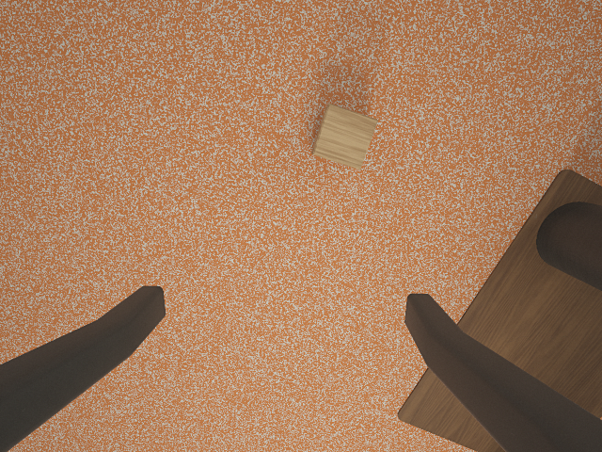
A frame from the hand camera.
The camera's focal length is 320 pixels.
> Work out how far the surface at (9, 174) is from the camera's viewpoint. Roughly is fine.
0.29 m.
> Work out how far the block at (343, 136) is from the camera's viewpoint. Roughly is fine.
0.24 m.
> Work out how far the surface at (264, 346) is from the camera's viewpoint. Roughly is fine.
0.33 m.
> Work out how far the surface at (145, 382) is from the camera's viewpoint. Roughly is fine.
0.35 m.
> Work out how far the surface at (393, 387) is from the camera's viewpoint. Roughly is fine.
0.35 m.
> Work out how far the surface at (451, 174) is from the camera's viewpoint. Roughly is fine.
0.29 m.
